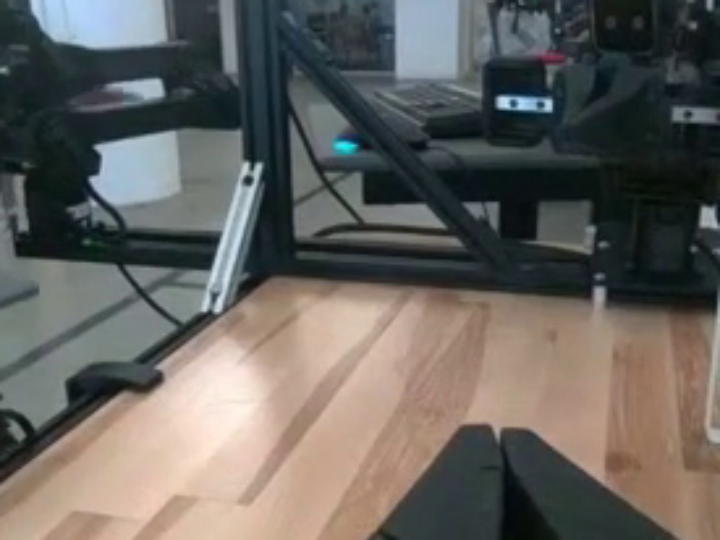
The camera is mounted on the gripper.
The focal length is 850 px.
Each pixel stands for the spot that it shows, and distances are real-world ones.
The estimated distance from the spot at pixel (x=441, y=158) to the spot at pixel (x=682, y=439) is 24.1 inches.
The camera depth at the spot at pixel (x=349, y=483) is 18.1 inches.
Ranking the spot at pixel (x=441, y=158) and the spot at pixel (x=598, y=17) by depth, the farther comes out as the spot at pixel (x=441, y=158).
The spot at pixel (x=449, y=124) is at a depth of 45.8 inches.
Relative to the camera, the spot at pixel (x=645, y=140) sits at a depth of 21.5 inches.
